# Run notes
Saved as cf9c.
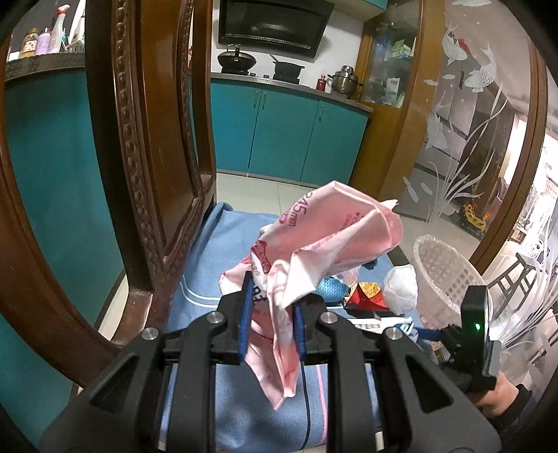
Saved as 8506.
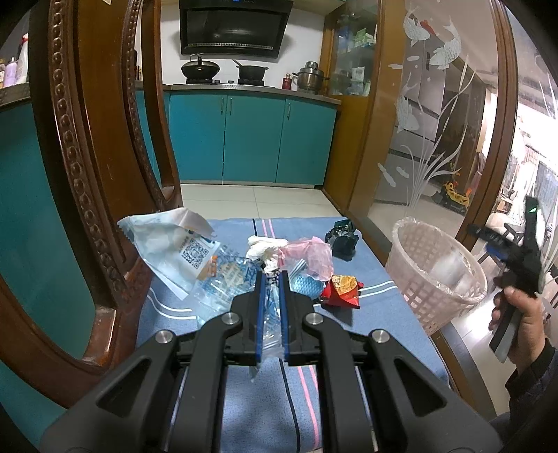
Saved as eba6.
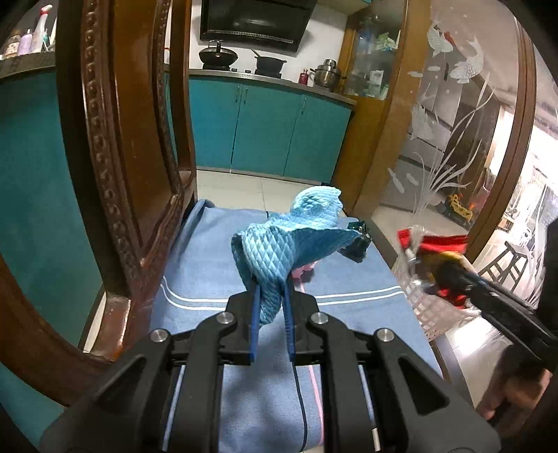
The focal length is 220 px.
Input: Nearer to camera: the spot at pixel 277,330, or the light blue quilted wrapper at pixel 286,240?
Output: The light blue quilted wrapper at pixel 286,240.
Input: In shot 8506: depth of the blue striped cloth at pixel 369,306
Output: 29.3 cm.
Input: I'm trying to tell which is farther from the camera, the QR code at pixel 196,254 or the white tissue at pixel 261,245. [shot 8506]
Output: The white tissue.
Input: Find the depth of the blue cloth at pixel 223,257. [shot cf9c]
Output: 35.2 cm.
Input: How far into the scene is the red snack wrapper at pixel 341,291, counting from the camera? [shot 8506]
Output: 27.4 cm.
